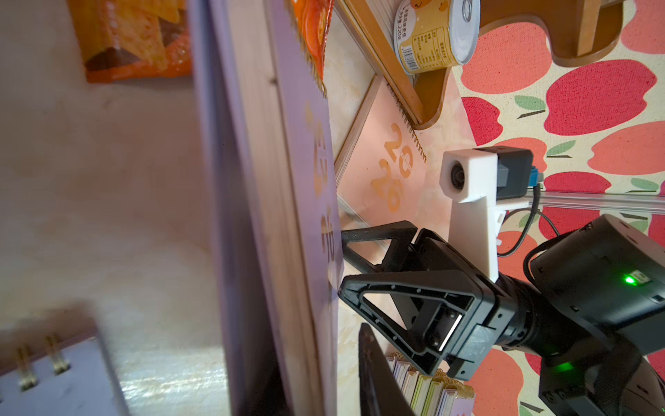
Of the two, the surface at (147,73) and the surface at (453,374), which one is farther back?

surface at (453,374)

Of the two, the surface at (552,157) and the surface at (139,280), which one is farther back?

surface at (552,157)

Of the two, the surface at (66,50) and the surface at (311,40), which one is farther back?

surface at (311,40)

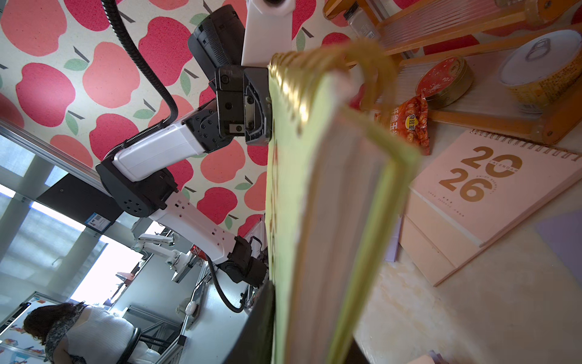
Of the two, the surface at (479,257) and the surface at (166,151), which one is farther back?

surface at (166,151)

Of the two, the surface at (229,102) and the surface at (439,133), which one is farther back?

surface at (439,133)

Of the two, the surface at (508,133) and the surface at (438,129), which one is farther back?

surface at (438,129)

